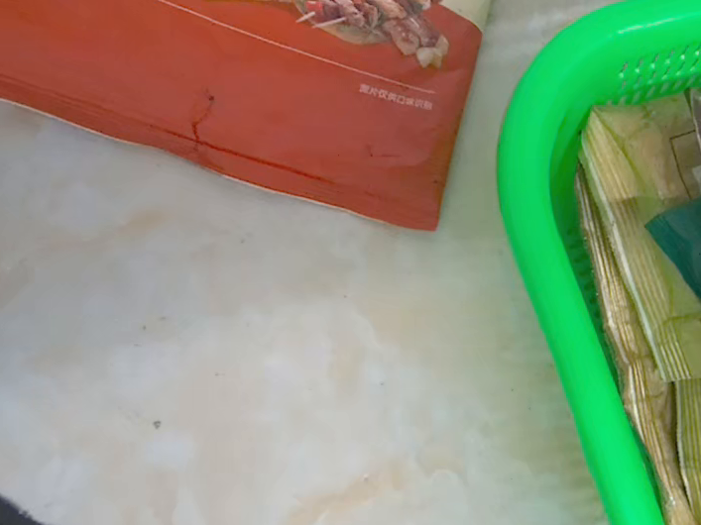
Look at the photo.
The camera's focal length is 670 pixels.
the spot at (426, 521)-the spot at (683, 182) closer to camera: The spot at (683, 182)
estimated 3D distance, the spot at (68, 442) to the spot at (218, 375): 50 millimetres
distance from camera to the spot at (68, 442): 288 millimetres
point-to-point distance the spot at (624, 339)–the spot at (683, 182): 70 millimetres
